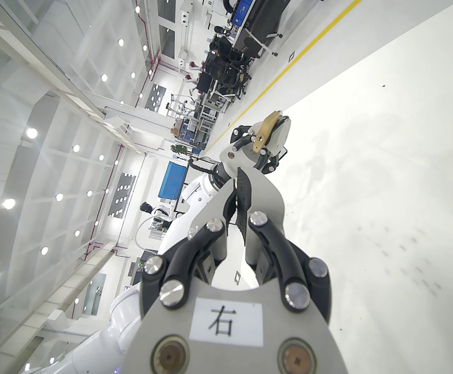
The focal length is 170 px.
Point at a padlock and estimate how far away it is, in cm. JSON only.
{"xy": [265, 129], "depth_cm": 20.7}
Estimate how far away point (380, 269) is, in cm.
22.4
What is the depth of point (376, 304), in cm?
21.7
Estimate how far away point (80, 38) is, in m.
2.709
